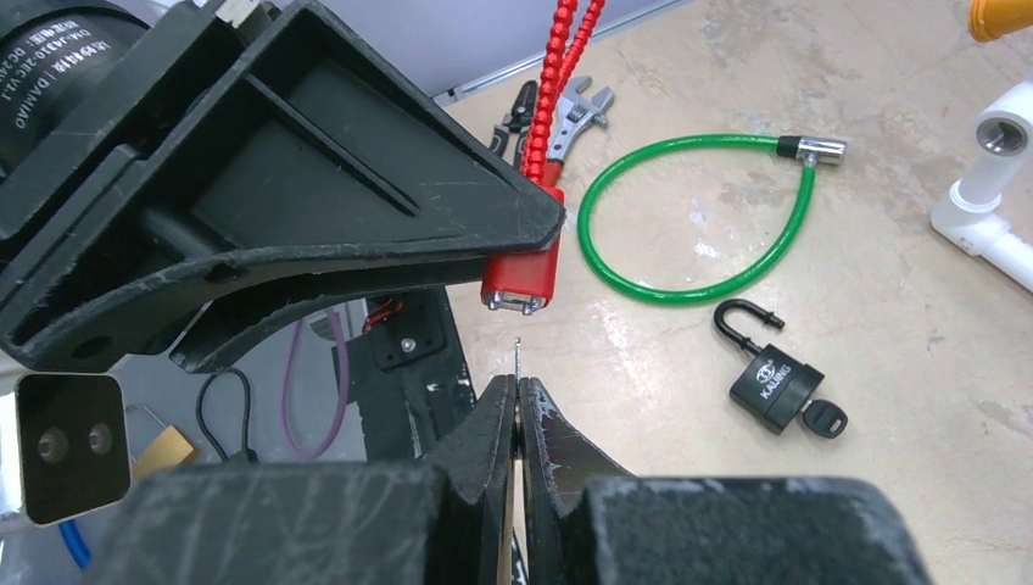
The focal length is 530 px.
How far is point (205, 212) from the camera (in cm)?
12.5
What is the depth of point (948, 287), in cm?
42.9
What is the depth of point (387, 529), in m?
0.031
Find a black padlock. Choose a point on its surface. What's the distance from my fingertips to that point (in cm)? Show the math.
Where the fingertips would meet: at (519, 393), depth ≈ 14.8 cm
Black padlock: at (776, 384), depth ≈ 40.2 cm
Ahead = object depth − fingertip depth = 40.2 − 14.8 = 25.4 cm
Right of the fingertips ≈ 19.3 cm
Down from the fingertips ≈ 3.9 cm
Total distance = √(ahead² + right² + down²) = √(25.4² + 19.3² + 3.9²) = 32.1 cm
